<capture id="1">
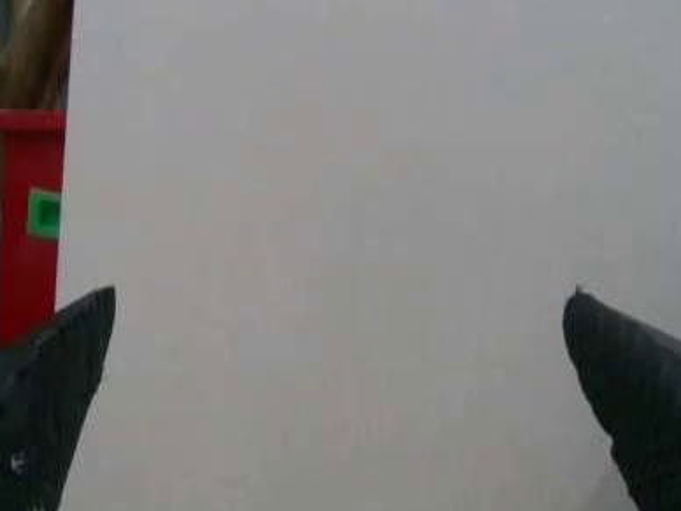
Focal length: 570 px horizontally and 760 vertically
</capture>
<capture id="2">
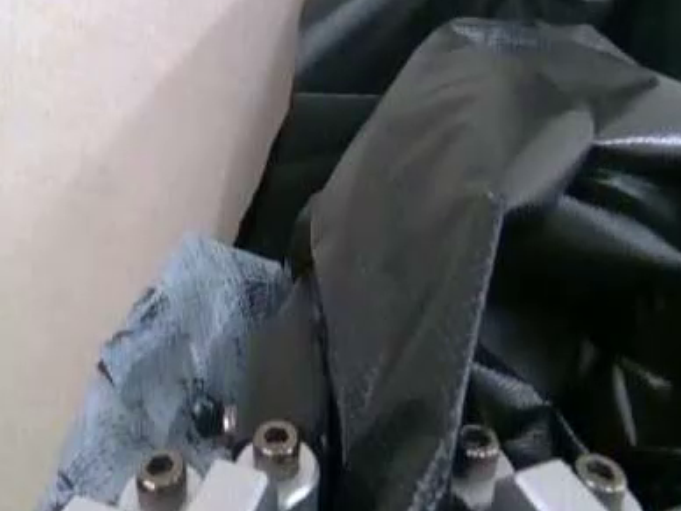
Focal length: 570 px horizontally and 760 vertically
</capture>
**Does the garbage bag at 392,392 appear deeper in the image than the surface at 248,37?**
no

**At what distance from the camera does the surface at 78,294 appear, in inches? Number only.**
12.3

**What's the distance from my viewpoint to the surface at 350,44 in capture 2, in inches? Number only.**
9.2

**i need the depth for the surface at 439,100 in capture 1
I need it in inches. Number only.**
16.5

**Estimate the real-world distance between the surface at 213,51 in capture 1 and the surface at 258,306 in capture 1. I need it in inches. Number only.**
5.9

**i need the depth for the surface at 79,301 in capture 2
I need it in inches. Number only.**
12.4

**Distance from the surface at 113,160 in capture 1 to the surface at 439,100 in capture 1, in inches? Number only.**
10.0

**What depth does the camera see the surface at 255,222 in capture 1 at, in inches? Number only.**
17.0

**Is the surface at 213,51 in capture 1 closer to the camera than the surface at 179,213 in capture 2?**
no

